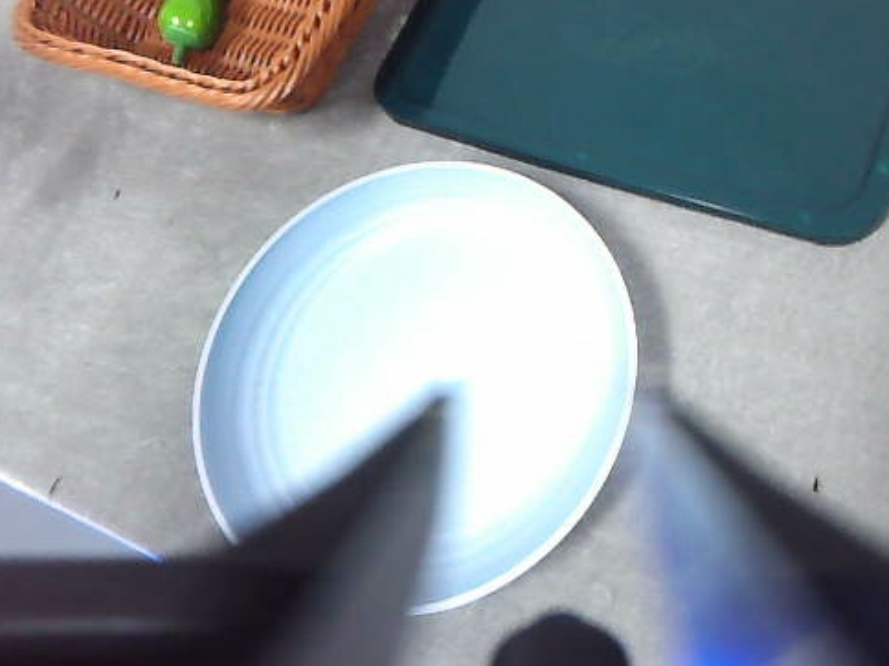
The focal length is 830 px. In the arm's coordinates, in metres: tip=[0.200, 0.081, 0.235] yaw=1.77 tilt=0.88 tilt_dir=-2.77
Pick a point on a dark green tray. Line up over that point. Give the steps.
Dark green tray: pixel (680, 52)
Spot straight below the gripper: (657, 593)
Offset right in the picture ≈ 0.025 m
Offset up in the picture ≈ 0.247 m
Picture right, in the arm's axes = (cos(yaw), sin(yaw)) = (cos(1.77), sin(1.77)) = (-0.198, 0.980)
Picture up, in the arm's axes = (-sin(yaw), cos(yaw)) = (-0.980, -0.198)
Move = offset right · picture right + offset up · picture up = 0.025 · (-0.198, 0.980) + 0.247 · (-0.980, -0.198) = (-0.247, -0.024) m
Target = tip + move = (0.200, 0.081) + (-0.247, -0.024) = (-0.047, 0.057) m
Distance to move = √((-0.247)² + (-0.024)²) = 0.248 m
Lined up before moving (within 0.02 m)? 0.248 ≥ 0.02, so no
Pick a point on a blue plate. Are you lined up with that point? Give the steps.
Blue plate: pixel (388, 301)
Spot straight below the gripper: (657, 593)
Offset right in the picture ≈ -0.121 m
Offset up in the picture ≈ 0.128 m
Picture right, in the arm's axes = (cos(yaw), sin(yaw)) = (cos(1.77), sin(1.77)) = (-0.198, 0.980)
Picture up, in the arm's axes = (-sin(yaw), cos(yaw)) = (-0.980, -0.198)
Move = offset right · picture right + offset up · picture up = -0.121 · (-0.198, 0.980) + 0.128 · (-0.980, -0.198) = (-0.101, -0.144) m
Target = tip + move = (0.200, 0.081) + (-0.101, -0.144) = (0.099, -0.063) m
Distance to move = √((-0.101)² + (-0.144)²) = 0.176 m
Lined up (within 0.02 m)? 0.176 ≥ 0.02, so no
